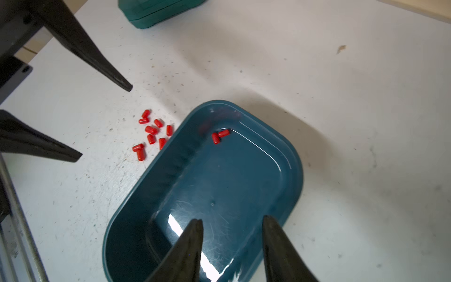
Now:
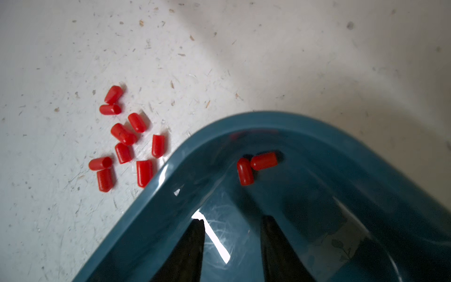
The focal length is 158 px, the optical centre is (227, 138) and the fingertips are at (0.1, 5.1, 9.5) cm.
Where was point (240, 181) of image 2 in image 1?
[213, 142]
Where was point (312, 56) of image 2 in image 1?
[232, 83]
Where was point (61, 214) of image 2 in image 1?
[110, 185]
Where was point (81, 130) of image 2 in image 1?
[125, 135]
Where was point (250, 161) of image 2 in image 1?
[217, 133]
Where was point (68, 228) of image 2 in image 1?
[115, 192]
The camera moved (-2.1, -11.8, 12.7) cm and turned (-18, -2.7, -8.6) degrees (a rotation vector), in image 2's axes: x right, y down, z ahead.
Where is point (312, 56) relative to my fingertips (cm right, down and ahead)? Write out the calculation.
Match in image 1: (232, 83)
Lens distortion: small
Corrected for the turn = (232, 83) rotated by (18, 2.7, 8.6) degrees = (255, 20)
Parallax in x = 255 − 312 = -57 px
Pixels from centre = 255 − 227 = 28 px
Depth = (focal length × move right − pixels from centre × move ahead) / parallax = (158 × (-2.1) − 28 × 12.7) / (-57) = (-331.8 − 355.6) / (-57) = -687.4 / (-57) = 12.1 cm
Right of the camera ≈ 6.5 cm
Down from the camera ≈ -5.9 cm
Offset = (right, down, depth) − fingertips = (6.5, -5.9, 12.1) − (0.1, 5.1, 9.5) = (6.4, -11.0, 2.6) cm
Would the fingertips close on that exact spot? no
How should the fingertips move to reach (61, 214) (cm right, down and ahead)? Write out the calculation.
Match in image 1: (110, 185)
Lens distortion: small
Corrected for the turn = (110, 185) rotated by (18, 2.7, 8.6) degrees = (122, 117)
Parallax in y = 117 − 214 = -97 px
Pixels from centre = 117 − 138 = -21 px
Depth = (focal length × move down − pixels from centre × move ahead) / parallax = (158 × (-11.8) − (-21) × 12.7) / (-97) = (-1864.4 − (-266.7)) / (-97) = -1597.7 / (-97) = 16.5 cm
Right of the camera ≈ -17.3 cm
Down from the camera ≈ 7.3 cm
Offset = (right, down, depth) − fingertips = (-17.3, 7.3, 16.5) − (0.1, 5.1, 9.5) = (-17.4, 2.2, 7.0) cm
Would the fingertips close on that exact spot? no
